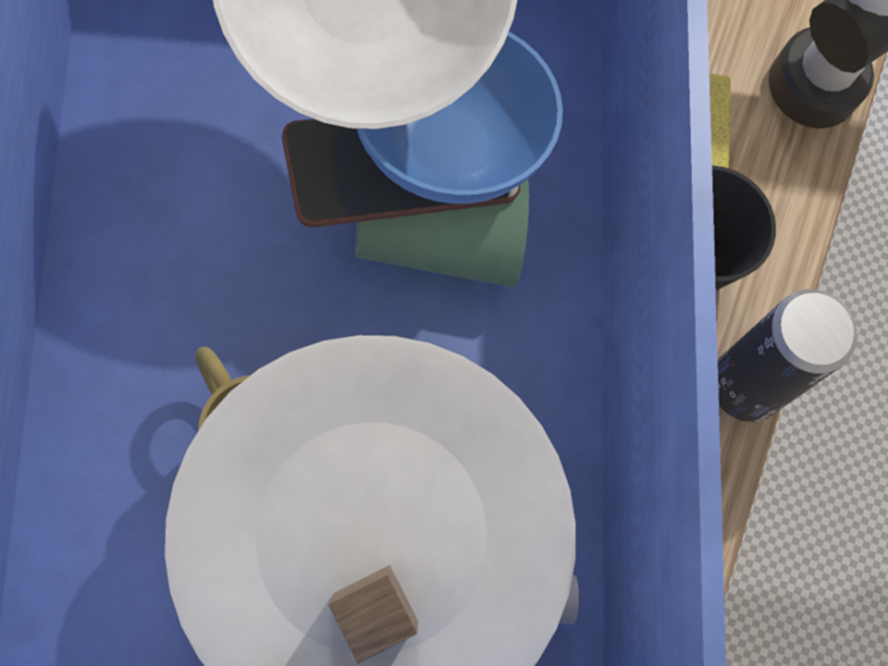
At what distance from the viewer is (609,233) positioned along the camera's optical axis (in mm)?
972

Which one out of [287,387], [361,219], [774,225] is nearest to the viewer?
[287,387]

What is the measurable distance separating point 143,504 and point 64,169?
0.777 feet

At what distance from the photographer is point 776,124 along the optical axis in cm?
104.0

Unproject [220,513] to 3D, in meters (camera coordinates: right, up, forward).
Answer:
(-0.127, -0.103, 0.809)

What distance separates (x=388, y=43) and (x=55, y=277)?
0.904 ft

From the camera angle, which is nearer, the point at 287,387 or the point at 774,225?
the point at 287,387

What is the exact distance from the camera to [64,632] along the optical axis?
87.3cm

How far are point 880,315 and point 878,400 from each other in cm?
11.1

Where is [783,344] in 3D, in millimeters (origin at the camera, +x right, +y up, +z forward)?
(202, -7, 846)

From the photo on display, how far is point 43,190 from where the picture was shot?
3.022 feet

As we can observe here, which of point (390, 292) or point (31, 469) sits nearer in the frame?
point (31, 469)

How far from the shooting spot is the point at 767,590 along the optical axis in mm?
1652

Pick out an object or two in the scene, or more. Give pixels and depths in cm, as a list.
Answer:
- block (374, 613): 78.1 cm

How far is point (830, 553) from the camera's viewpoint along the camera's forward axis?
5.491ft

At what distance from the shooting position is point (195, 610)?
79.9 cm

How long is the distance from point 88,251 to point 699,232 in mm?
417

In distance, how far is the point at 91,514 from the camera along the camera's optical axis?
89.6cm
